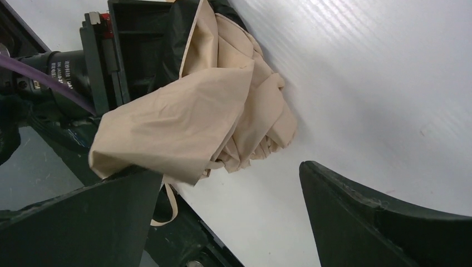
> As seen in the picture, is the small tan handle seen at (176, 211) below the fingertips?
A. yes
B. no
A
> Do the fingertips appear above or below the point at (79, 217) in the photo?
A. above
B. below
A
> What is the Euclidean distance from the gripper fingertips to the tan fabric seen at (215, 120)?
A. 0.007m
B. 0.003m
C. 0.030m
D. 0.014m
C
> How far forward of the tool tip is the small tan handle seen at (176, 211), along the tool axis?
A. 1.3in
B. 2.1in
B
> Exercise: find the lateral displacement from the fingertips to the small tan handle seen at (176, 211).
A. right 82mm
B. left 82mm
B
